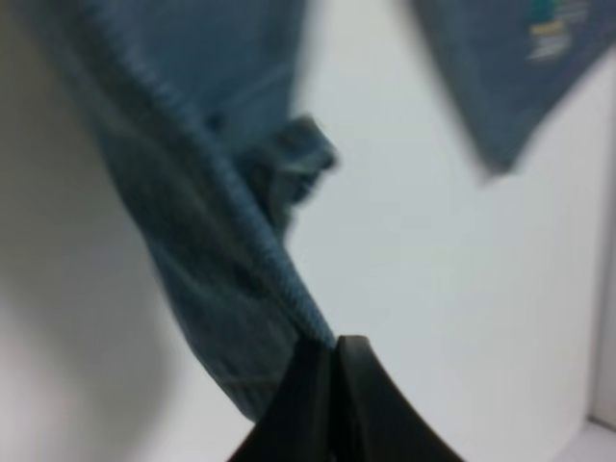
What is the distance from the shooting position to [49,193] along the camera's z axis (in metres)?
0.206

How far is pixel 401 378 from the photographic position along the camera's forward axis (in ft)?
1.237

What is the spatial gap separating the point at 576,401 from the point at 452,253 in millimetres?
292

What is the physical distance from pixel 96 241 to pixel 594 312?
0.471 meters

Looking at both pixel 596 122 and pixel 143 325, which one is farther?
pixel 596 122

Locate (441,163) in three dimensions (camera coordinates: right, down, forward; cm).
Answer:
(7.6, -4.0, 34.3)

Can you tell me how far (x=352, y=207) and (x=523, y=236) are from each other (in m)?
0.176

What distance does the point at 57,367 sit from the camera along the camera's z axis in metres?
0.227

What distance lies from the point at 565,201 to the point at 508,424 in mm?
190

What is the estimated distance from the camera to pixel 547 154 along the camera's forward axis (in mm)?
415

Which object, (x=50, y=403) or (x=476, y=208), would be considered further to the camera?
(x=476, y=208)

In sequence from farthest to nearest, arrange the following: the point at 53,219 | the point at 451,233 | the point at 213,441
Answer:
the point at 451,233 → the point at 213,441 → the point at 53,219

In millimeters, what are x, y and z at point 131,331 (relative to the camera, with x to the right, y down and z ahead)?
(-74, 41, 243)

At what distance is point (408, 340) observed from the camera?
372mm

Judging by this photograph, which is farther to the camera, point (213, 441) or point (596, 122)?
point (596, 122)

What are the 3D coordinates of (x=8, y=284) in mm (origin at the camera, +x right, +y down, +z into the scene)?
(-106, 19, 207)

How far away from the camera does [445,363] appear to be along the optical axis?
405 mm

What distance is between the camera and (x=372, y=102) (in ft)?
0.964

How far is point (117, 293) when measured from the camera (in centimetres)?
23.4

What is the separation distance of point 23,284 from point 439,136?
22.7 cm

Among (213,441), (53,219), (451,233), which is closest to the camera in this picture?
(53,219)

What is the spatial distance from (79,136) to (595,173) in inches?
15.83

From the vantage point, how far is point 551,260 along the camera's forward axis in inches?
18.19
